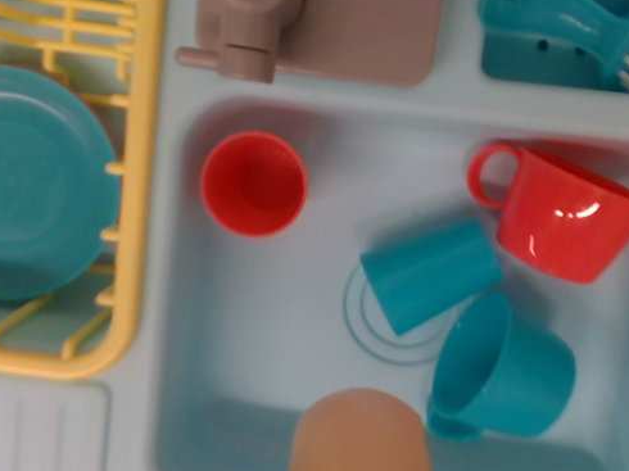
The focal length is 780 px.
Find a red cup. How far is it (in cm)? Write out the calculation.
Location: (569, 218)
Endpoints: (469, 172), (622, 248)
Size in pixels = sqrt((622 - 469)^2 + (248 - 172)^2) = 171 px
True size ≈ 7.3 cm
Distance from the camera = focal length * true size / size in pixels = 780 * 7.3 / 171 = 33.3 cm
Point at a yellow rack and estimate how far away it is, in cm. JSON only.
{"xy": [62, 7], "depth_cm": 31.8}
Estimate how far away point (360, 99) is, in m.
0.29
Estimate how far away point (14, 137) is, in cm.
33.3
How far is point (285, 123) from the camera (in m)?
0.35
